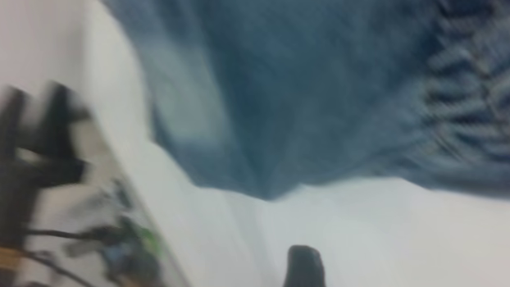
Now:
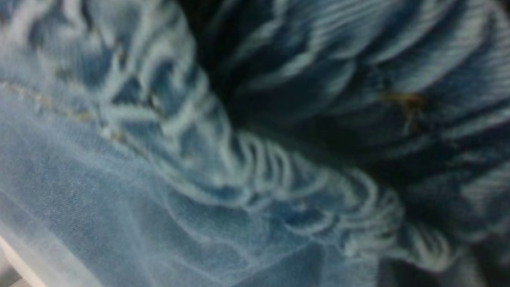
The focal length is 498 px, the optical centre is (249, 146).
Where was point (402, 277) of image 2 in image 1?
on the gripper
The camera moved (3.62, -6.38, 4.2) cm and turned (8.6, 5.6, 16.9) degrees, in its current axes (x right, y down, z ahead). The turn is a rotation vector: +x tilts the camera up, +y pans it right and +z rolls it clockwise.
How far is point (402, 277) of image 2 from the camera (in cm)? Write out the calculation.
In image 1: it moves with the camera, so can't triangulate
Depth ≈ 10.7 cm
